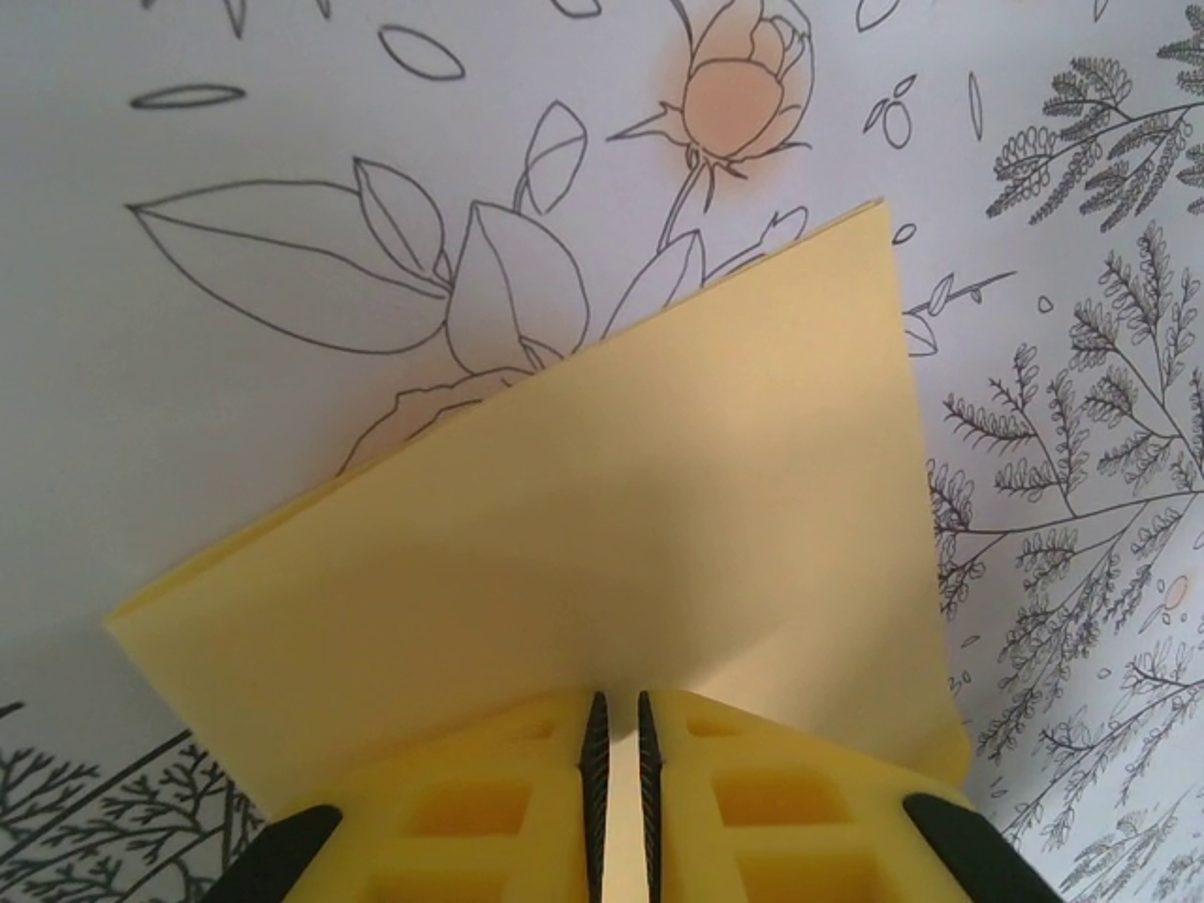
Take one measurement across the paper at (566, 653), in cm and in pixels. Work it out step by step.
Real size ~ 9.6 cm
Opposite edges: (266, 806), (922, 472)
Apparent size = sqrt((922 - 266)**2 + (806 - 472)**2) = 736 px
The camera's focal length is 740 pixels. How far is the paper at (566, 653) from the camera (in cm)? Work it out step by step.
Distance = focal length * real size / apparent size = 740 * 9.6 / 736 = 9.7 cm
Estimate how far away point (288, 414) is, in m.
0.066
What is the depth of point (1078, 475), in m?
0.135
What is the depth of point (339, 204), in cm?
6.3
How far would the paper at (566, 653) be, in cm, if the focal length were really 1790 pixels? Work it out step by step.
Distance = focal length * real size / apparent size = 1790 * 9.6 / 736 = 23.3 cm
